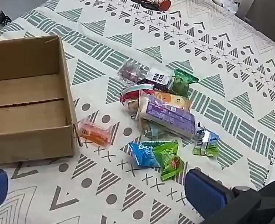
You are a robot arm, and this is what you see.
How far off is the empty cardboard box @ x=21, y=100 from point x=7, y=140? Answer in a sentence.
It's about 14.9cm.
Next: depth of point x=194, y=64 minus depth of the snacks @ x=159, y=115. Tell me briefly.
Around 18.5cm, I think.
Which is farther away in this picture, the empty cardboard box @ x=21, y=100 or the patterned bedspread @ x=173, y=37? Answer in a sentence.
It would be the patterned bedspread.
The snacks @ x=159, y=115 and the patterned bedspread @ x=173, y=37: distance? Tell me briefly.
About 32.2cm apart.
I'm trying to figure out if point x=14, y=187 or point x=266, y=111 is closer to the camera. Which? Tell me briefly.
Going with point x=14, y=187.
